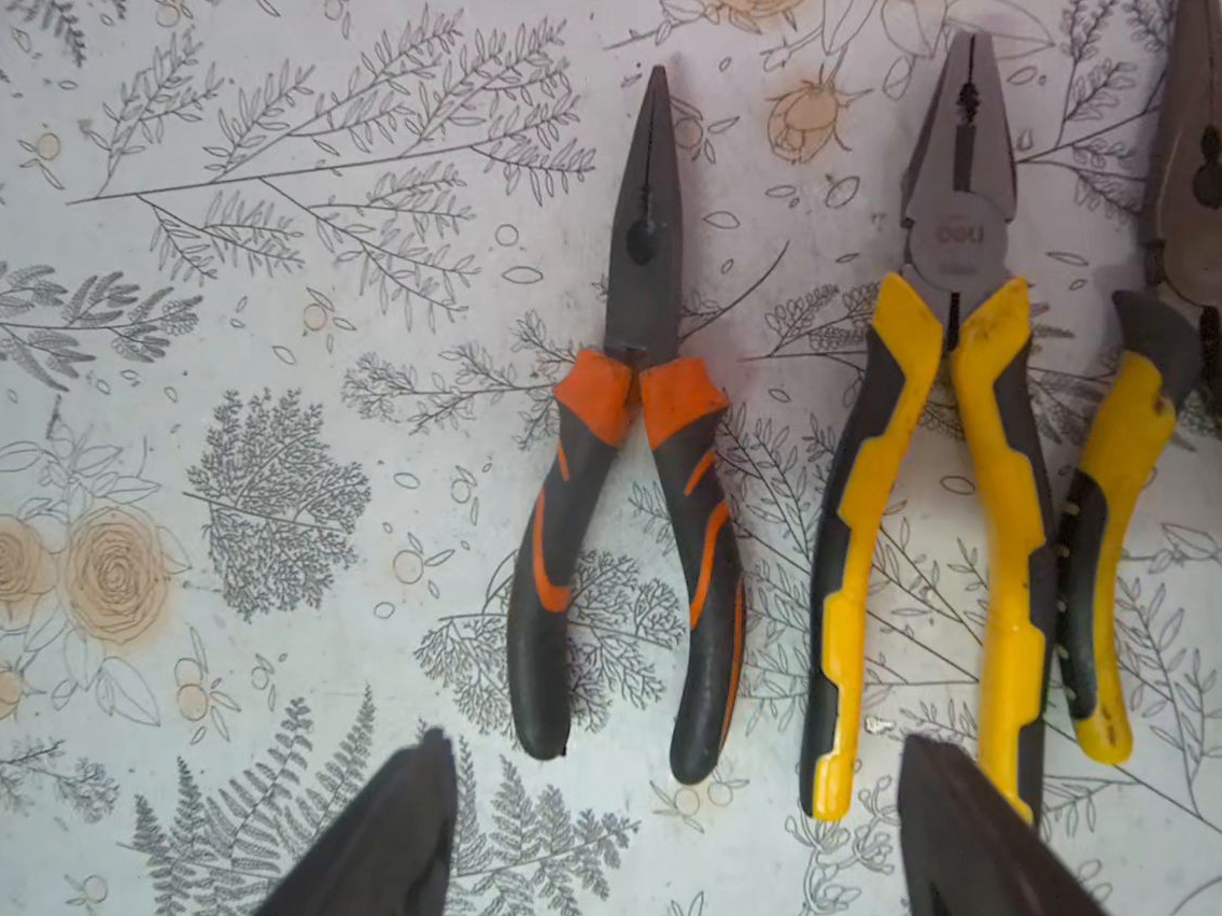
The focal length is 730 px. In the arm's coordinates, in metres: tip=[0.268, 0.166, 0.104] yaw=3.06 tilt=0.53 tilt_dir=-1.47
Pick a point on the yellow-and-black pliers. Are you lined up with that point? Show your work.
Yellow-and-black pliers: pixel (952, 303)
Going straight down, the gripper lands at: (703, 631)
Gap right in the picture ≈ 0.057 m
Gap up in the picture ≈ 0.072 m
Picture right, in the arm's axes = (cos(yaw), sin(yaw)) = (cos(3.06), sin(3.06)) = (-0.997, 0.082)
Picture up, in the arm's axes = (-sin(yaw), cos(yaw)) = (-0.082, -0.997)
Move = gap right × picture right + gap up × picture up = 0.057 × (-0.997, 0.082) + 0.072 × (-0.082, -0.997) = (-0.063, -0.067) m
Goal = tip + move = (0.268, 0.166) + (-0.063, -0.067) = (0.205, 0.099) m
Length of the move = √((-0.063)² + (-0.067)²) = 0.092 m
Lined up (within 0.02 m)? 0.092 ≥ 0.02, so no
